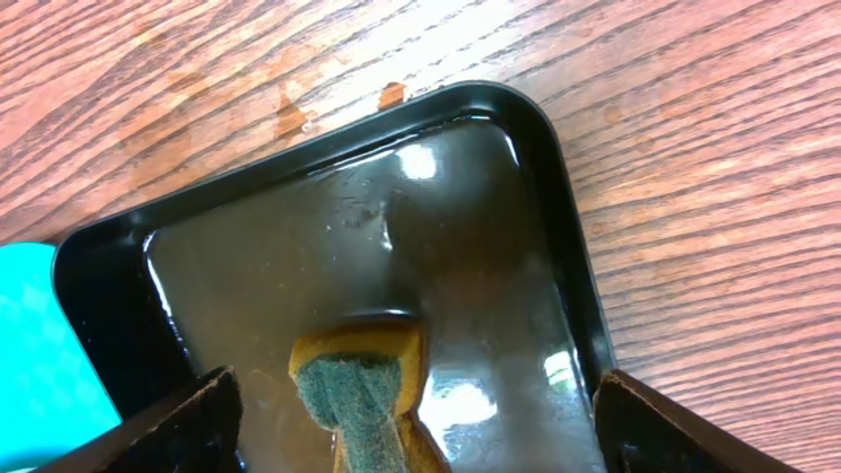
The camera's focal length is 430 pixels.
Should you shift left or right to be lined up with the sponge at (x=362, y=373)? left
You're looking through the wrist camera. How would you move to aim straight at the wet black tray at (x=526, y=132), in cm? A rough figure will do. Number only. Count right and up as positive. (4, 4)
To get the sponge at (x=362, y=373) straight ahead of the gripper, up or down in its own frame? down
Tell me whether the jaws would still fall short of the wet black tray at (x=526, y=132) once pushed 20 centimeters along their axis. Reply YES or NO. NO
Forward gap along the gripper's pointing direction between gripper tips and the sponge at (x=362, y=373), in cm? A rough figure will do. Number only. 5
